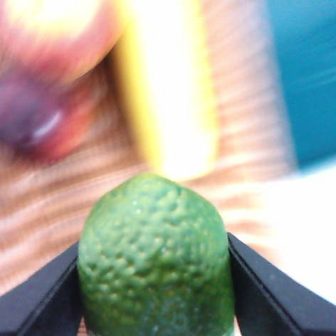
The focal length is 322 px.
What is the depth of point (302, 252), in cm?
29.0
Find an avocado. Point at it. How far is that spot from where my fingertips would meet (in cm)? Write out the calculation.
Where the fingertips would meet: at (161, 243), depth ≈ 12.3 cm
Avocado: at (155, 258), depth ≈ 8.6 cm
Forward = object depth − fingertip depth = 8.6 − 12.3 = -3.7 cm
Right of the fingertips ≈ -0.2 cm
Down from the fingertips ≈ -0.5 cm
Distance = √(forward² + right² + down²) = √((-3.7)² + (-0.2)² + (-0.5)²) = 3.7 cm
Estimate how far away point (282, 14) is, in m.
0.302
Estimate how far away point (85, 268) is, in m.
0.092
